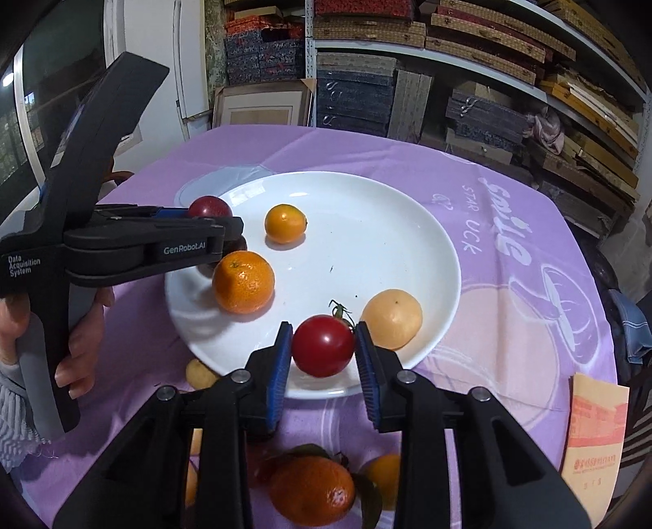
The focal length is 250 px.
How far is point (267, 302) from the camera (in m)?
0.200
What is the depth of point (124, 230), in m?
0.072
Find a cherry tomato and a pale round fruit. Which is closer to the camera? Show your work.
Cherry tomato: at (322, 342), depth ≈ 10.5 cm
Pale round fruit: at (392, 315), depth ≈ 15.8 cm
Comparison: 10.5 < 15.8
Closer: cherry tomato
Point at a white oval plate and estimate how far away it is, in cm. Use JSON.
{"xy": [370, 239], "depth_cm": 25.4}
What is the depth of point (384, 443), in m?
0.131
